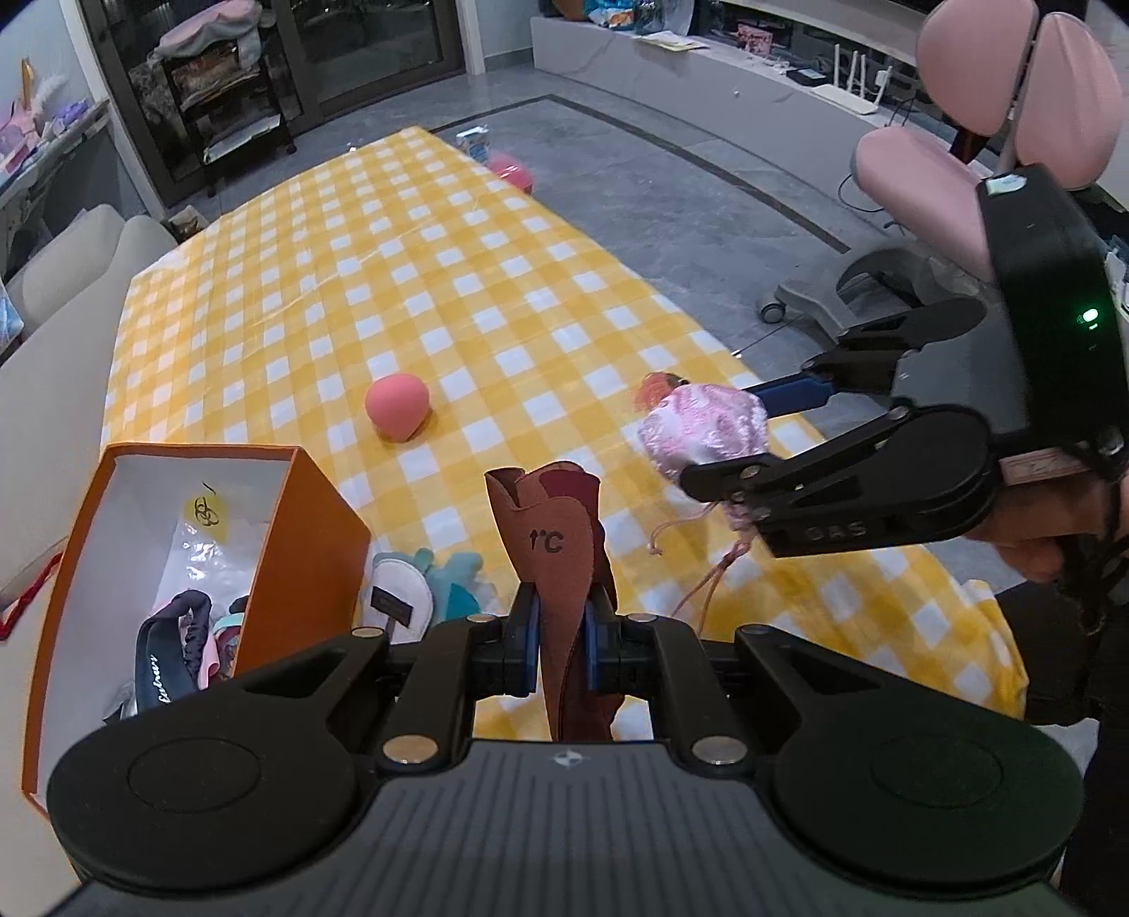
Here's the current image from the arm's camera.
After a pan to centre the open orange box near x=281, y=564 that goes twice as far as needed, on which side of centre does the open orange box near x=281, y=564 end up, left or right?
Right.
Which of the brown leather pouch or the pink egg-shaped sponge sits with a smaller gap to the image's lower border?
The brown leather pouch.
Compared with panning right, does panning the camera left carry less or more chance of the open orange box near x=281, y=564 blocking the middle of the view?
More.
